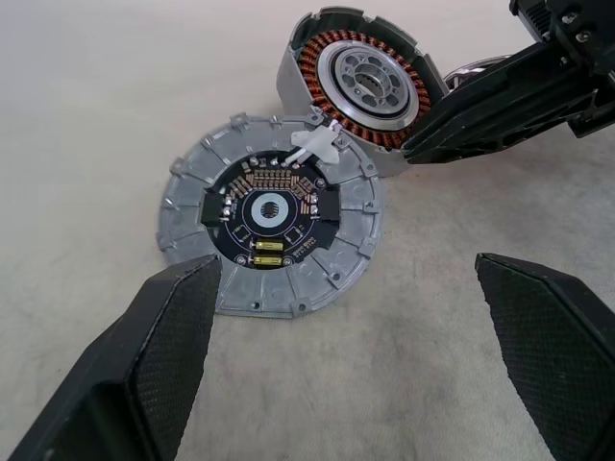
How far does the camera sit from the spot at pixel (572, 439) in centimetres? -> 6.5cm.
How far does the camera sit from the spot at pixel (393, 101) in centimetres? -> 17.5cm.
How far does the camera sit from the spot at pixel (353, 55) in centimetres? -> 17.7cm.
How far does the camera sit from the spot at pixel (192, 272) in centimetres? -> 8.1cm.
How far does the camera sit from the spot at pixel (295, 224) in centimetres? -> 14.0cm.
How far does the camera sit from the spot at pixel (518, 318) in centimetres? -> 8.2cm.
